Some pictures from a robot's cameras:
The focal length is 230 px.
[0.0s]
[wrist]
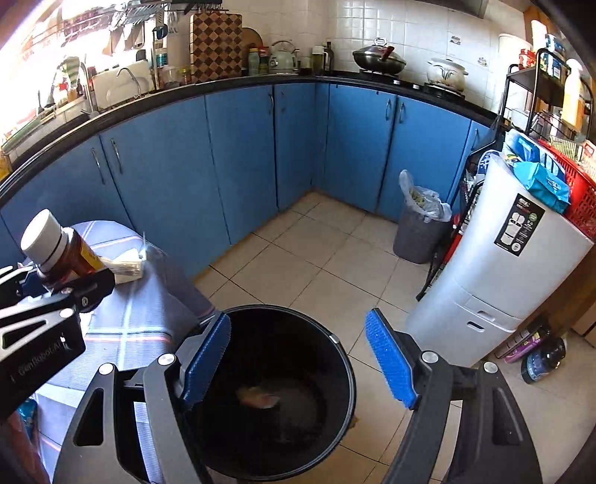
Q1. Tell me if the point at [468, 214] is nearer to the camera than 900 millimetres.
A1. yes

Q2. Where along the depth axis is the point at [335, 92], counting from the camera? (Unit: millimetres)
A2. 977

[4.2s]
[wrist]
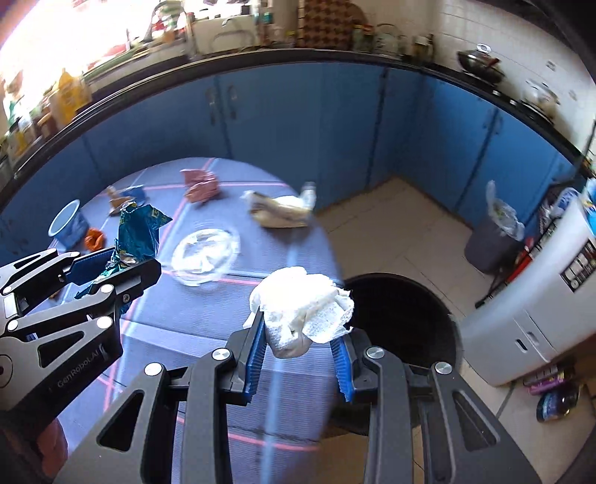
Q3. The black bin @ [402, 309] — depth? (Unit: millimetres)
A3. 337

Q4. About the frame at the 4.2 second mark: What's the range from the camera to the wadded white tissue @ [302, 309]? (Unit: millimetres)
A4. 103

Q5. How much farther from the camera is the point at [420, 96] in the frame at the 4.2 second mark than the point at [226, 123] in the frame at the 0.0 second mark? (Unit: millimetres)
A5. 180

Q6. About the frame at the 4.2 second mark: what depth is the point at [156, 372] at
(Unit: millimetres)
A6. 61

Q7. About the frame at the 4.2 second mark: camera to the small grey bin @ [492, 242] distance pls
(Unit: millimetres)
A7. 779

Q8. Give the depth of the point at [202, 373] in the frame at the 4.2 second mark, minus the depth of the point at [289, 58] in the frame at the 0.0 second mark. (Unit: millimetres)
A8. -962

